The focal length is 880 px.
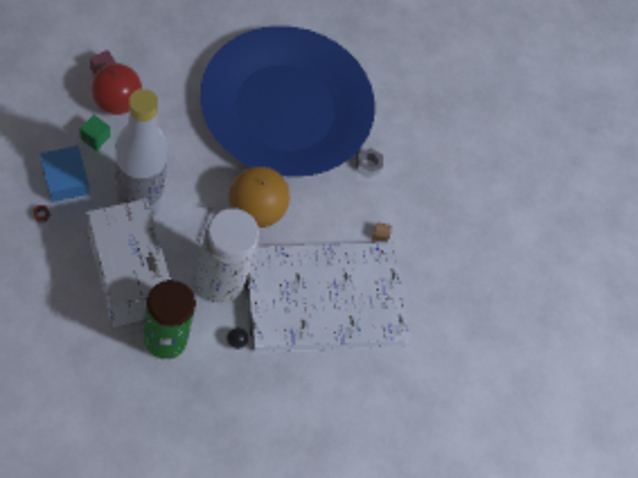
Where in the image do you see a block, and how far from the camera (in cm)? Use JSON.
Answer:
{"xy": [64, 174], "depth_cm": 107.9}

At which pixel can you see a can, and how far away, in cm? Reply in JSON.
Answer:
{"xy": [167, 319], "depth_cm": 92.2}

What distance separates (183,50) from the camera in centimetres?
122.4

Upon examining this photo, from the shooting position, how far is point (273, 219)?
1.097m

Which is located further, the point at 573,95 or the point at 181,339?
the point at 573,95

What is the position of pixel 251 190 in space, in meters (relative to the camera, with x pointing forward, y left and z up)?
(1.079, 0.083, 0.059)

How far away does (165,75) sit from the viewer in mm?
1202

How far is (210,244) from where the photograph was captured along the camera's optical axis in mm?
956

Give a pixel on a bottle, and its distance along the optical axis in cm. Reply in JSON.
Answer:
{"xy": [140, 154], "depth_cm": 96.8}

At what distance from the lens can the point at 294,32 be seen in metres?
1.245

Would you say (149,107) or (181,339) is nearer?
(149,107)

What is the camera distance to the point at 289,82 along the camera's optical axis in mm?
1231

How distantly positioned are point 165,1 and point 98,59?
15.5 cm

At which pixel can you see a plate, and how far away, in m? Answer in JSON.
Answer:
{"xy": [287, 100], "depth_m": 1.219}

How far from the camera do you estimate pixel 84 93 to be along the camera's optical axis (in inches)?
45.88

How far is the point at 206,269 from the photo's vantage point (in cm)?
100.7

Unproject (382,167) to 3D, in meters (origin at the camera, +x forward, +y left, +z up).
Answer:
(1.189, -0.079, 0.092)

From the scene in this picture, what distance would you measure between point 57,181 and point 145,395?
290 millimetres

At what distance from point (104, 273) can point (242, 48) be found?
405 mm

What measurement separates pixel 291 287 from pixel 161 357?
18.1 centimetres
